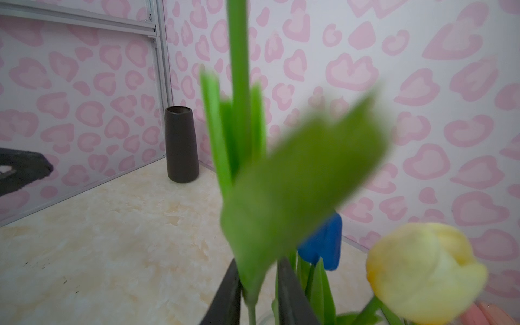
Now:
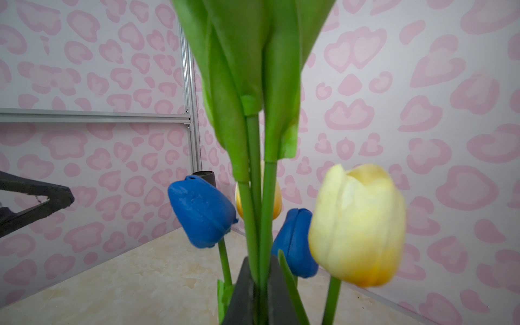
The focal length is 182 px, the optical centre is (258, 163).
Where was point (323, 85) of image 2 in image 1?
[333, 28]
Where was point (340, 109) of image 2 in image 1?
[344, 63]
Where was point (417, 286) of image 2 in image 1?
[363, 226]
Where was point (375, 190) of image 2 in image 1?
[468, 271]
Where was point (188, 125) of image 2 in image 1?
[153, 39]
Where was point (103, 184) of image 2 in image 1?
[45, 109]
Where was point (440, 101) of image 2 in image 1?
[442, 80]
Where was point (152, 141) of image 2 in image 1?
[105, 56]
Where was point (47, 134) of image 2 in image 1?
out of view
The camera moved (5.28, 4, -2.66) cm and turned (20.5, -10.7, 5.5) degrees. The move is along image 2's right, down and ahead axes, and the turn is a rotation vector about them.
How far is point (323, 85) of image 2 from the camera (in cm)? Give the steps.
In image 1: (333, 28)
Lens distortion: small, but non-square pixels can throw off triangulation
Estimated depth: about 43.6 cm
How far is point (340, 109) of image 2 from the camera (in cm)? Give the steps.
In image 1: (344, 63)
Lens distortion: small, but non-square pixels can throw off triangulation
Estimated depth: about 41.9 cm
